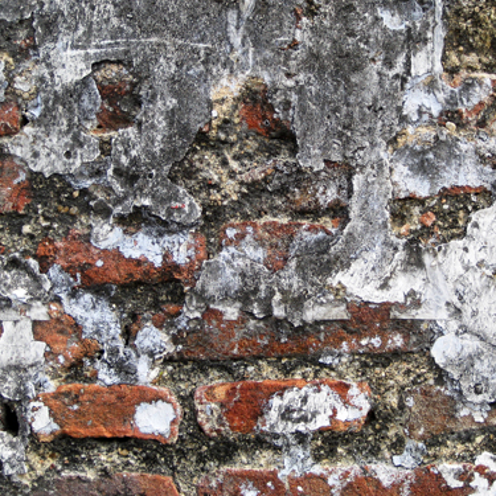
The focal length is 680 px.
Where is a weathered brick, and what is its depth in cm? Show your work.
Position in the image: (300, 339)
Edges: (173, 341), (425, 331)
Apparent size = √((425 - 173)² + (341 - 331)²) = 252 px
Actual size ≈ 22.5 cm
Depth = focal length · actual size / apparent size = 680 · 22.5 / 252 = 60.7 cm
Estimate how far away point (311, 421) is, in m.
0.61
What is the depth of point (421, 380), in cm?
60.7
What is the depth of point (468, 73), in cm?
59.5
